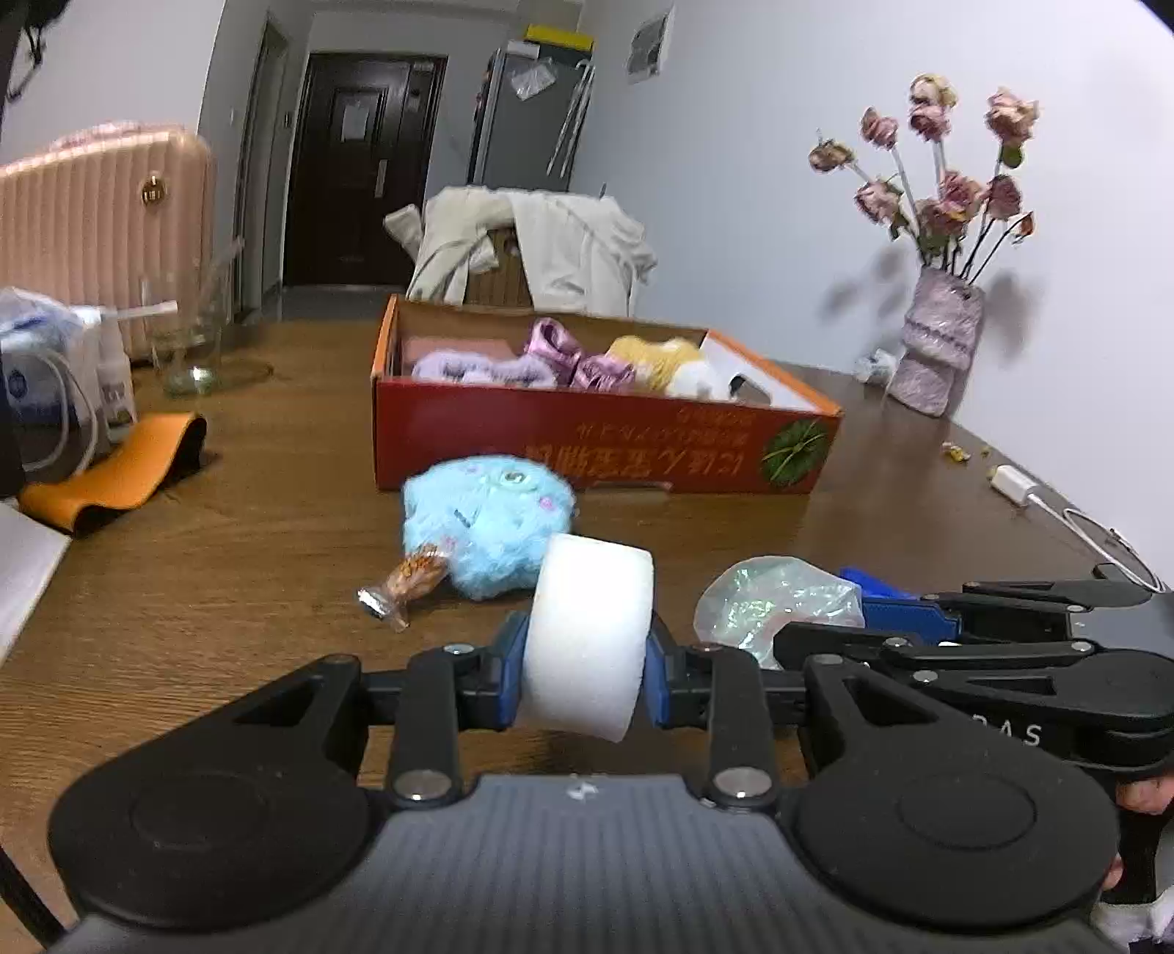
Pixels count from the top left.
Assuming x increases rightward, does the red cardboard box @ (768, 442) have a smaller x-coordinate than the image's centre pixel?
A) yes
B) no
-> B)
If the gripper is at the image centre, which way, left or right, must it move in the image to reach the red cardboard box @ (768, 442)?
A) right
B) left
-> A)
